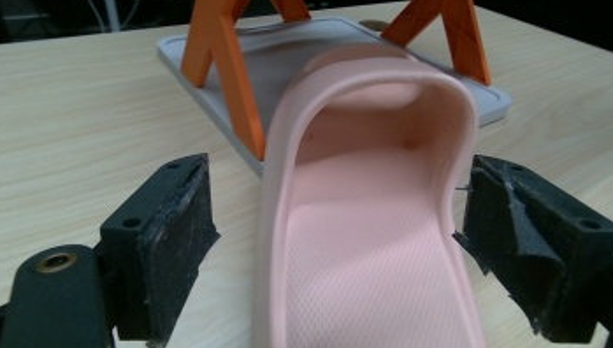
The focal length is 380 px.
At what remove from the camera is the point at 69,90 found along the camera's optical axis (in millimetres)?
311

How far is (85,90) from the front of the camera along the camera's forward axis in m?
0.313

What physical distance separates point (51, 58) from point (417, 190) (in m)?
0.354

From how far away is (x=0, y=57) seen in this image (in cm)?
34.7

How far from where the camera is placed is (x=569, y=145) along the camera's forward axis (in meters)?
0.307

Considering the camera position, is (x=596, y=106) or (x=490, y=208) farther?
(x=596, y=106)

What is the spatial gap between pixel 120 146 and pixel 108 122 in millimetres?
35

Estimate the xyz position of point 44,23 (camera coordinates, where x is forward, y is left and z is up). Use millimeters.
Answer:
(1876, 1314, 755)

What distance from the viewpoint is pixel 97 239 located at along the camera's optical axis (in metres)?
0.198

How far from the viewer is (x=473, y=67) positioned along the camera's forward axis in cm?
35.3

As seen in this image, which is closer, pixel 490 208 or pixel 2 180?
pixel 490 208

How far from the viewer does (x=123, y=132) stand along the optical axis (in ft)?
0.890

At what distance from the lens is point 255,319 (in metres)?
0.159

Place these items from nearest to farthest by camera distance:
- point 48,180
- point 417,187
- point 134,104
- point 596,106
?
point 417,187 < point 48,180 < point 134,104 < point 596,106

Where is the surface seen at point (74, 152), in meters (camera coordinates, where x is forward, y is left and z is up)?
(0.251, 0.153, 0.015)

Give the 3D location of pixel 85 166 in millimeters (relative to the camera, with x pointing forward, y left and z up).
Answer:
(241, 140, 5)

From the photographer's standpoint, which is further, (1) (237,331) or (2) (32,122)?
(2) (32,122)

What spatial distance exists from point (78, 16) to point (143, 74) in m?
1.956

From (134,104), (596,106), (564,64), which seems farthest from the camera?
(564,64)

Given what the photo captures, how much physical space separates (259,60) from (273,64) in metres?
0.015

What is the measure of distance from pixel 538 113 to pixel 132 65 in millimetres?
380

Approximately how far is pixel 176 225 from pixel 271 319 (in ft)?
0.258

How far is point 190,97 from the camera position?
1.038 ft
